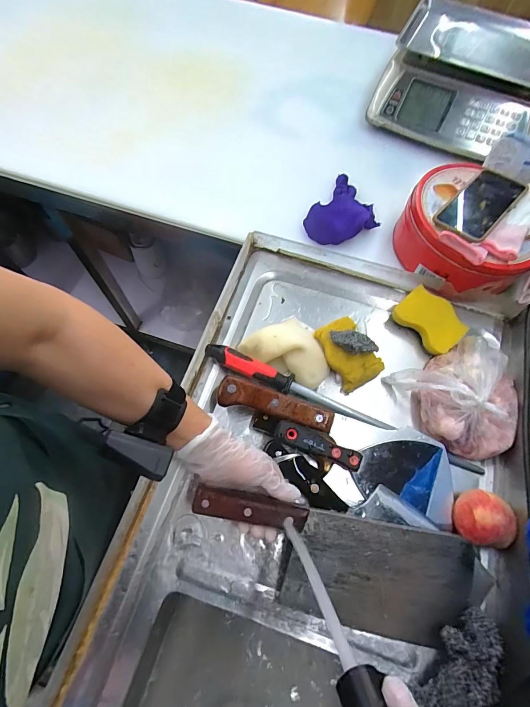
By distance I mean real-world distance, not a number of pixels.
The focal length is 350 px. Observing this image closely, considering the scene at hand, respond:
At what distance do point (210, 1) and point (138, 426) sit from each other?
130.6 centimetres

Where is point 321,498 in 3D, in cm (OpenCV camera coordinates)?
(7.1, 18.4, 44.4)

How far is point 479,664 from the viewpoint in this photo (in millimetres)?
382

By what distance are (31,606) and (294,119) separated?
3.133 feet

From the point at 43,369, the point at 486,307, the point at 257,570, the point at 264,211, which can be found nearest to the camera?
the point at 43,369

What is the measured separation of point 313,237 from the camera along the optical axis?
640mm

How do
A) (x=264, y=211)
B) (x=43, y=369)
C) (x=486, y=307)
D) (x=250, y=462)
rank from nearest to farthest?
(x=43, y=369)
(x=250, y=462)
(x=486, y=307)
(x=264, y=211)

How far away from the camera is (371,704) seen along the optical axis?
0.213 meters

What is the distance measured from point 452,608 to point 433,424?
21.8 centimetres

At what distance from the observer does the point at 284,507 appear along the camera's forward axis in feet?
1.387

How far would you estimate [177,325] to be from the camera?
127.0 centimetres

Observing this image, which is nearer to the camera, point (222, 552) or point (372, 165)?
point (222, 552)

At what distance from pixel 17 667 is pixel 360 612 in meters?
0.361

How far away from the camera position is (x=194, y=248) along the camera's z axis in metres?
1.237

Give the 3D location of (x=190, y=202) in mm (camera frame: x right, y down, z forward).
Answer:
(-256, -517, 1195)

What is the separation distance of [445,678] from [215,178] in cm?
115.3

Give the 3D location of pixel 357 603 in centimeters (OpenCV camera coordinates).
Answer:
(11.1, 30.0, 42.0)

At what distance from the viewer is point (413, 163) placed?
2.497 feet

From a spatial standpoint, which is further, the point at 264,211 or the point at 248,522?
the point at 264,211

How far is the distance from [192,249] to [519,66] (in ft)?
3.153

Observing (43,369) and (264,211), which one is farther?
(264,211)

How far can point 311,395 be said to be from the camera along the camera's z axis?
512mm

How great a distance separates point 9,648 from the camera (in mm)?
189
